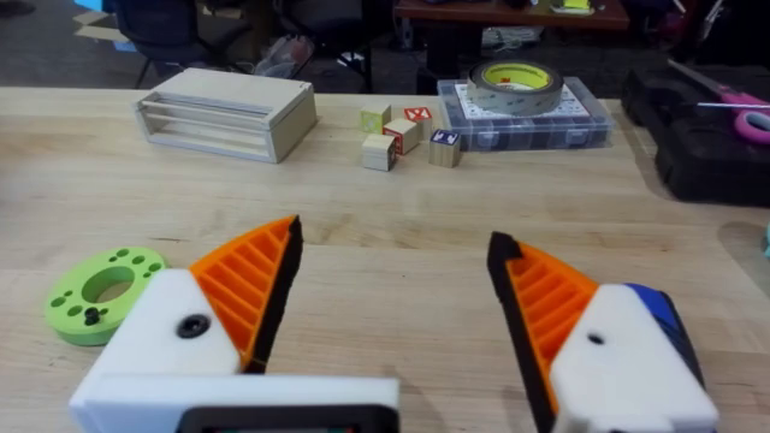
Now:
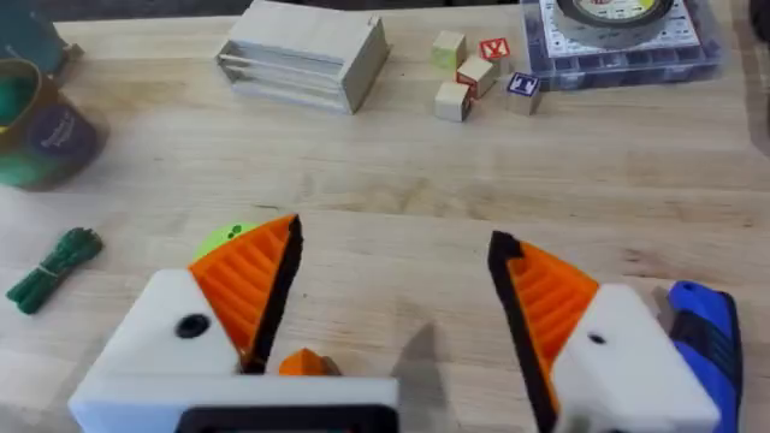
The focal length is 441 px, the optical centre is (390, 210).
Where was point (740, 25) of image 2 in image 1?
[618, 116]
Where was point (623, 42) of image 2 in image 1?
[528, 109]
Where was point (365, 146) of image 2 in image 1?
[287, 188]
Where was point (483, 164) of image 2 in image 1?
[409, 203]
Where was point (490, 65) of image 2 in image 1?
[414, 124]
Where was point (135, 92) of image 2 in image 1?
[32, 141]
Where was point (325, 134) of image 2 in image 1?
[245, 178]
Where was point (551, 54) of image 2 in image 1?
[468, 117]
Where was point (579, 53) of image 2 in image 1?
[492, 117]
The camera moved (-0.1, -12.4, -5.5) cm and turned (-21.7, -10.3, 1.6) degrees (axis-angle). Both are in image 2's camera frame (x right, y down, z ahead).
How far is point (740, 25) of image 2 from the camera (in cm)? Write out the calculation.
Match in image 1: (618, 116)
Lens distortion: small
With the camera's turn undone = (618, 116) rotated by (21.7, 10.3, -1.6) degrees = (785, -125)
Parallax in y = -125 - 25 = -150 px
Pixels from centre = -125 - 210 = -335 px
Depth = (focal length * move down - pixels from centre * move ahead) / parallax = (441 * (-12.4) - (-335) * (-5.5)) / (-150) = (-5468.4 - 1842.5) / (-150) = -7310.9 / (-150) = 48.7 cm
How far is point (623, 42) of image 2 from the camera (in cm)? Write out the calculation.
Match in image 1: (528, 109)
Lens distortion: small
With the camera's turn undone = (528, 109) rotated by (21.7, 10.3, -1.6) degrees = (654, -121)
Parallax in y = -121 - 42 = -163 px
Pixels from centre = -121 - 210 = -331 px
Depth = (focal length * move down - pixels from centre * move ahead) / parallax = (441 * (-12.4) - (-331) * (-5.5)) / (-163) = (-5468.4 - 1820.5) / (-163) = -7288.9 / (-163) = 44.7 cm
